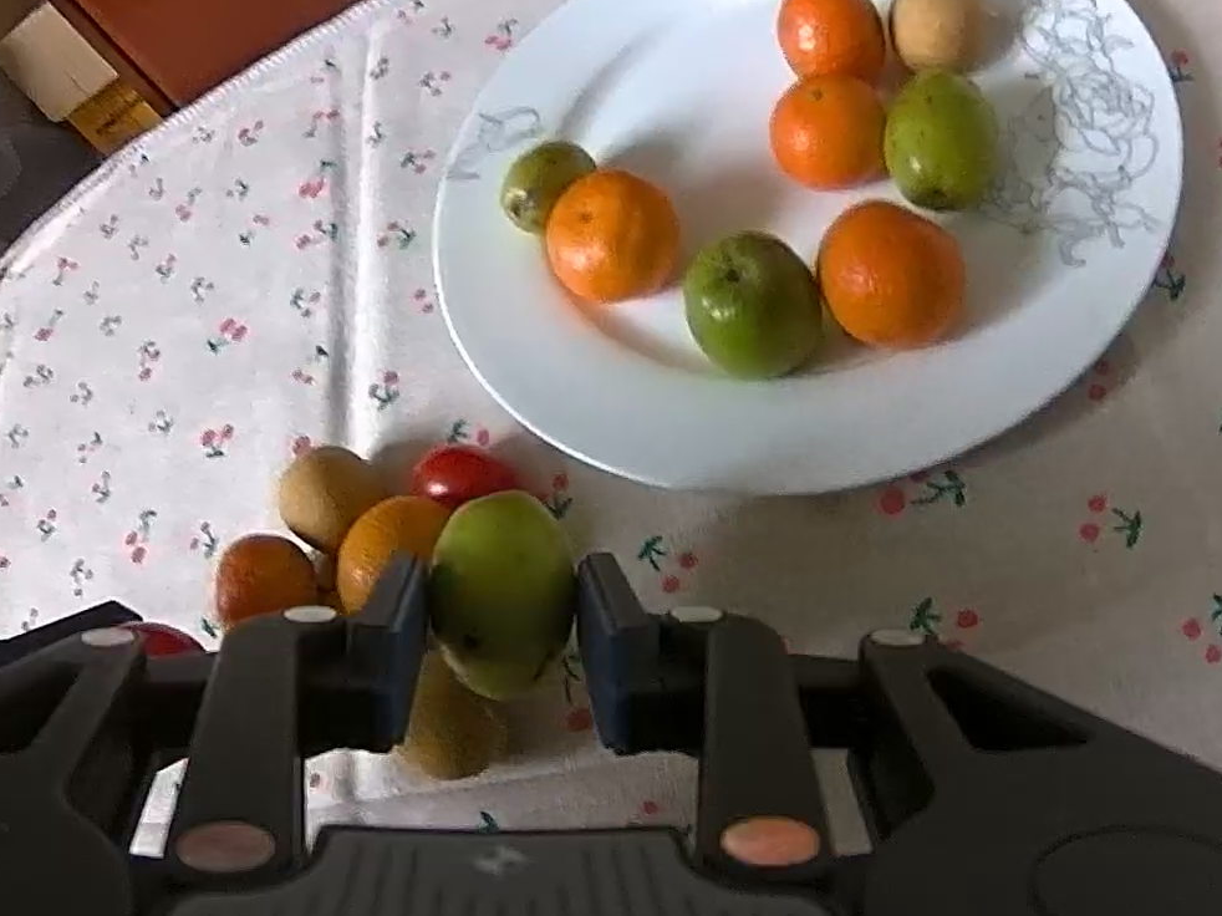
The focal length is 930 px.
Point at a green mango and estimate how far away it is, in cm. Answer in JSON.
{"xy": [502, 610], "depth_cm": 13.2}
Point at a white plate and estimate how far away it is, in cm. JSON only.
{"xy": [670, 44], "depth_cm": 27.5}
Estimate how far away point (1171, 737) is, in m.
0.121
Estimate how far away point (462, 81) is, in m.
0.322
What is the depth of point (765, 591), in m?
0.179
